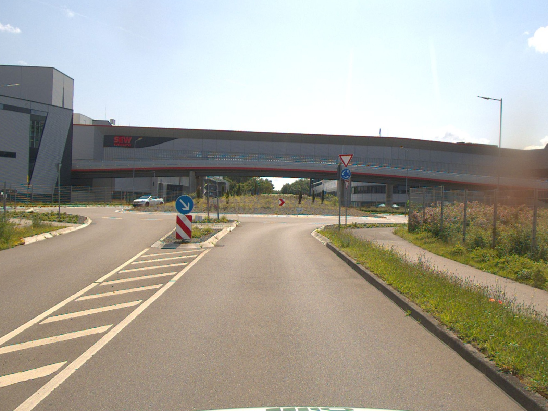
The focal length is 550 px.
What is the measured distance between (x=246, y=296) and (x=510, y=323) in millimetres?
4150

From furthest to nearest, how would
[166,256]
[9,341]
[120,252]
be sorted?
[120,252], [166,256], [9,341]

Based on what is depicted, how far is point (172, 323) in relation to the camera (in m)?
6.82

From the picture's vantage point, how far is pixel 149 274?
440 inches

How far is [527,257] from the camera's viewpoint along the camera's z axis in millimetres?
12918

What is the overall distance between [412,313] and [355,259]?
550cm

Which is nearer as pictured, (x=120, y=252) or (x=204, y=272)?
(x=204, y=272)

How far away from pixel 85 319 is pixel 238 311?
198 centimetres

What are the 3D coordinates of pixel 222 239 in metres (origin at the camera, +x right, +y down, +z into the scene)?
(-1.88, 1.21, 20.39)

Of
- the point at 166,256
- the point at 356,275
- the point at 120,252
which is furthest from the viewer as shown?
the point at 120,252

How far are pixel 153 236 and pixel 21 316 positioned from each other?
14.6 meters

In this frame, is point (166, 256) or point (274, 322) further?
point (166, 256)

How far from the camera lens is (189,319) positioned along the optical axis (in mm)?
6993

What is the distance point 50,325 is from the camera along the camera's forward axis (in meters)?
6.72

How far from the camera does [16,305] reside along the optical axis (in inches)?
309

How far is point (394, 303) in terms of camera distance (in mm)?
8389

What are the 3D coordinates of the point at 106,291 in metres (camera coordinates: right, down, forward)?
(-2.71, 1.33, 8.99)

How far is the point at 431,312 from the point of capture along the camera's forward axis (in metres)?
7.12

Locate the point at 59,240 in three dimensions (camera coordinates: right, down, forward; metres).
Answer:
(-7.58, 1.17, 19.64)

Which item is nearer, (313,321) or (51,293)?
(313,321)

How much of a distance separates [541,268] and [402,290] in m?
4.71

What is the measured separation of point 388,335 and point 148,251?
10739mm

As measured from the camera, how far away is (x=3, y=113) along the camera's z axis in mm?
75429
